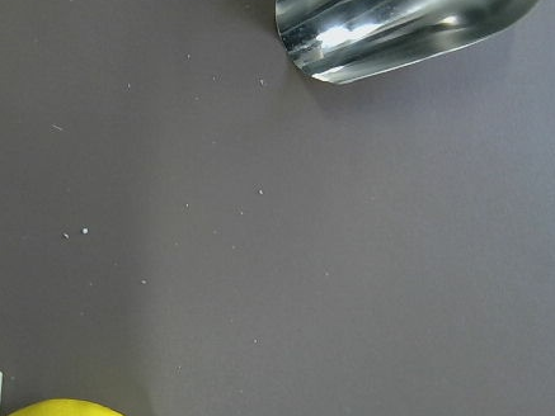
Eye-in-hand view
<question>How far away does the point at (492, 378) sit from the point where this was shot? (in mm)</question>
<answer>approximately 364 mm</answer>
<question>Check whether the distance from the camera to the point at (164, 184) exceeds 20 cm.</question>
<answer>yes</answer>
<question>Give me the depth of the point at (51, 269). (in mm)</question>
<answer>approximately 331 mm</answer>
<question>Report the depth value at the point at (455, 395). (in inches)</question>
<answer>approximately 14.3 in</answer>
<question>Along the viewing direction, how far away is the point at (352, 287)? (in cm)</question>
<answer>approximately 35.1 cm</answer>
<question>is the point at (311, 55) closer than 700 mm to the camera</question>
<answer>yes</answer>
